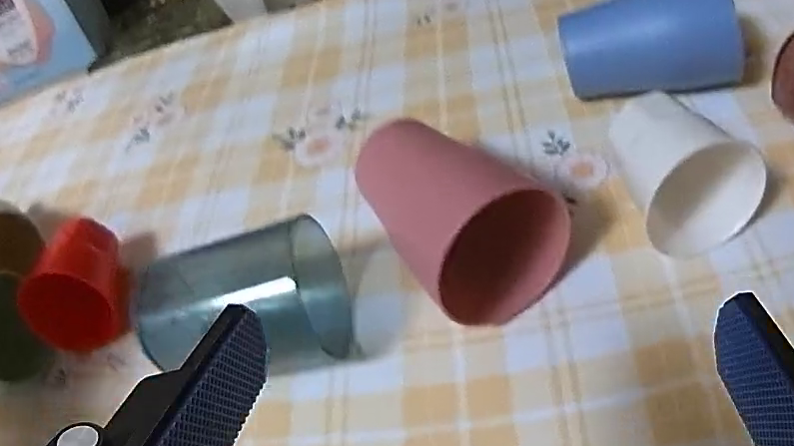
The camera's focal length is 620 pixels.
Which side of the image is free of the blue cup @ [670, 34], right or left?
left
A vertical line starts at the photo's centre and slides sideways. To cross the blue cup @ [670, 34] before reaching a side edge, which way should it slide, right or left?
right
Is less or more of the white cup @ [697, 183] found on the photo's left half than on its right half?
less
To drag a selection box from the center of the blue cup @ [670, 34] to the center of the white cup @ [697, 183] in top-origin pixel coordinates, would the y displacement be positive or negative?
positive
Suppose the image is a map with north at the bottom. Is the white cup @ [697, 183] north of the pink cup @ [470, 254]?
no
